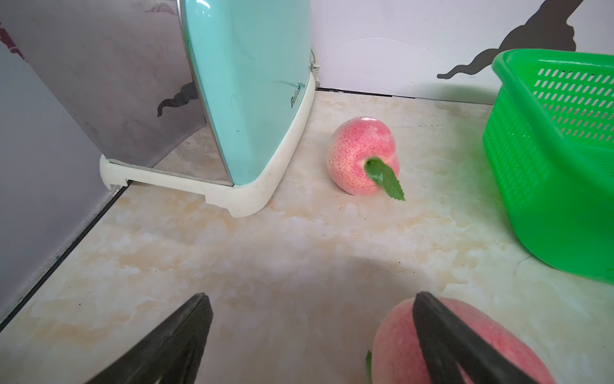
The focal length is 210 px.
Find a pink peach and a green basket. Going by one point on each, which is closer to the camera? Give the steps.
Pink peach: pixel (363, 139), depth ~ 18.7 cm
Green basket: pixel (548, 133), depth ~ 14.8 cm
Compare the depths: 14.8 < 18.7
Closer: green basket
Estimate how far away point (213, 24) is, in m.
0.116
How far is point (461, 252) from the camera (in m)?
0.192
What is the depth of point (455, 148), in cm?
28.6
